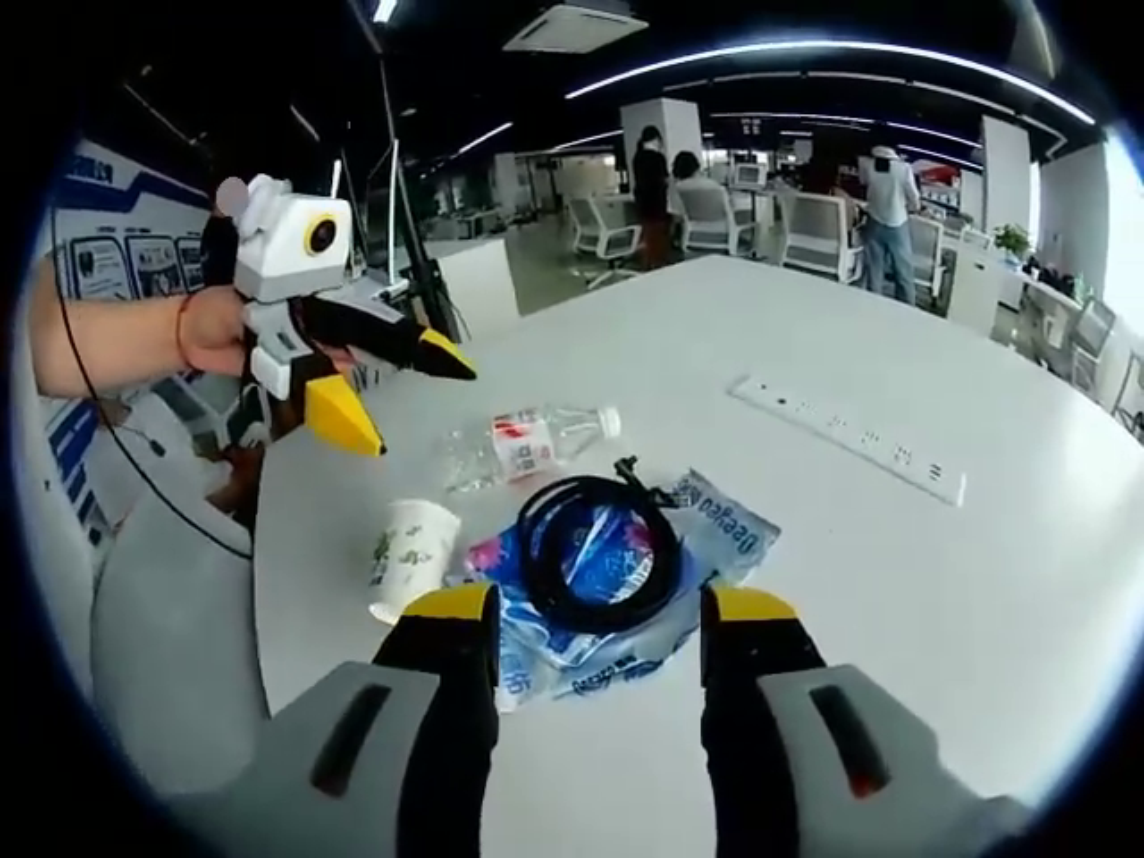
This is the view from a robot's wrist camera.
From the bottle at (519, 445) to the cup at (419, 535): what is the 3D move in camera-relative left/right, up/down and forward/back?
left by 0.056 metres, then down by 0.057 metres, then back by 0.088 metres

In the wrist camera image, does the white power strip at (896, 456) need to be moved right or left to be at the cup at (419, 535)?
left

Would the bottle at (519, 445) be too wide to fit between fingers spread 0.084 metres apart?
no

